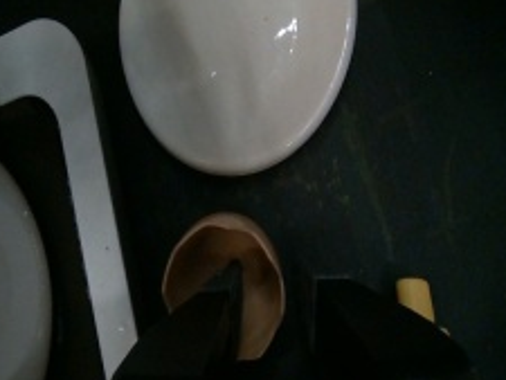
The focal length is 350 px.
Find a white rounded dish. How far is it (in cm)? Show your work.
Pixel: (235, 55)
Edge pixels: (122, 59), (349, 59)
Size in pixels = 349 - 122 = 227 px
Real size ≈ 9.4 cm
Distance = focal length × real size / size in pixels = 350 × 9.4 / 227 = 14.5 cm
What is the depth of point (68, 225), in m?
0.128
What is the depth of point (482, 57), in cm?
14.4
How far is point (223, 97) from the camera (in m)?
0.147
